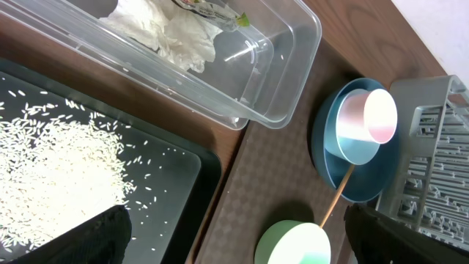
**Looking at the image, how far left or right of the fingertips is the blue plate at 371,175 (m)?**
0.24 to the right

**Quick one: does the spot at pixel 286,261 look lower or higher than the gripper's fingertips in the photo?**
lower

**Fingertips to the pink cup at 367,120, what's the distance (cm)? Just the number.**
29

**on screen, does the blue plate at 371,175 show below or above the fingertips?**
above

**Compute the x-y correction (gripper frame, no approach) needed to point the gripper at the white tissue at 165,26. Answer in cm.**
7 to the left and 6 up

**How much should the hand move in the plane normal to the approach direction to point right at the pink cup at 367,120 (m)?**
0.18 to the right and 0.05 down

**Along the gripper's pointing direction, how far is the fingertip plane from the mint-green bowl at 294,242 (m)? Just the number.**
0.19

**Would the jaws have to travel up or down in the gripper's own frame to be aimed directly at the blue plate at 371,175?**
down

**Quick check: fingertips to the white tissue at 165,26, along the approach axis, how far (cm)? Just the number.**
19

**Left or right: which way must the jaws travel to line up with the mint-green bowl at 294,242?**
right

